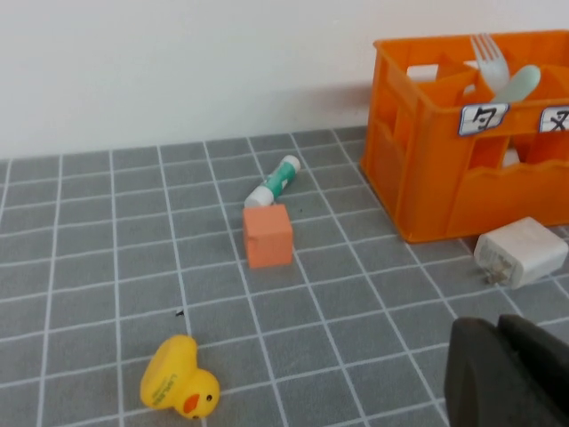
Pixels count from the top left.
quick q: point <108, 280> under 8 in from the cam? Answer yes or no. No.
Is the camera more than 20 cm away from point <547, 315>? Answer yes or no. Yes.
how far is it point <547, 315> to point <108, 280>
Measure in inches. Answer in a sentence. Point <547, 315> and point <108, 280> sit about 14 in from each other.
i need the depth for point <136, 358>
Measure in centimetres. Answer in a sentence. The depth of point <136, 358> is 38 cm.
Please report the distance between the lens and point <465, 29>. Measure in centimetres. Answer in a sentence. The distance between the lens and point <465, 29> is 59 cm.
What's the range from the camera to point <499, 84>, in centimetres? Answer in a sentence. Looking through the camera, point <499, 84> is about 46 cm away.
